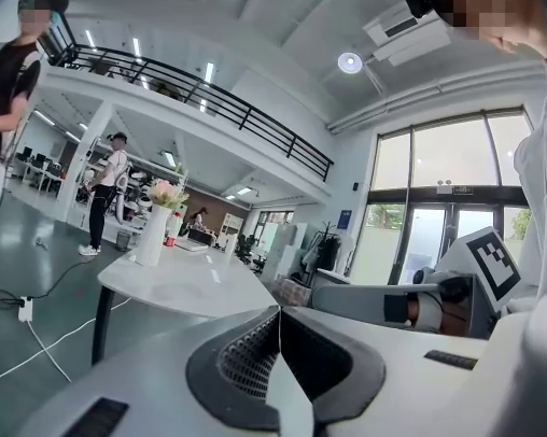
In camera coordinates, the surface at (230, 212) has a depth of 7.4 metres.
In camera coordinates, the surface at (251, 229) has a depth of 6.7 metres.
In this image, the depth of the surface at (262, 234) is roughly 6.5 metres.
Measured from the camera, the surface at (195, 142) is 3.6 metres away.
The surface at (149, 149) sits 4.3 metres from the camera.
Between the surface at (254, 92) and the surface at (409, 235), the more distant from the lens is the surface at (254, 92).
